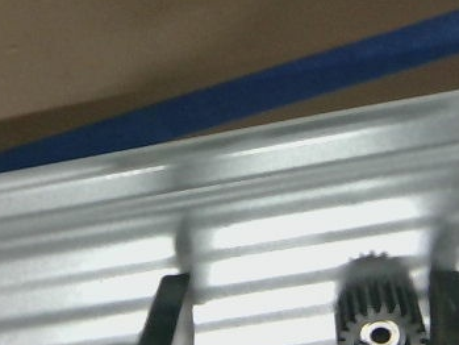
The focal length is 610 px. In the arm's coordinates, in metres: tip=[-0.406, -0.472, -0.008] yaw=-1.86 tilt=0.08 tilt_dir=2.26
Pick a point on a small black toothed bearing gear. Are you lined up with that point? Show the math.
Small black toothed bearing gear: at (383, 343)
Going straight down, the gripper lands at: (309, 303)
Gap right in the image ≈ 0.018 m
Gap up in the image ≈ -0.005 m
Image right, in the arm's axes = (cos(yaw), sin(yaw)) = (cos(-1.86), sin(-1.86)) = (-0.285, -0.958)
Image up, in the arm's axes = (-sin(yaw), cos(yaw)) = (0.958, -0.285)
Move = gap right × image right + gap up × image up = 0.018 × (-0.285, -0.958) + (-0.005) × (0.958, -0.285) = (-0.010, -0.016) m
Goal = tip + move = (-0.406, -0.472) + (-0.010, -0.016) = (-0.416, -0.488) m
Length of the move = √((-0.010)² + (-0.016)²) = 0.019 m
Lined up (within 0.02 m)? 0.019 < 0.02, so yes
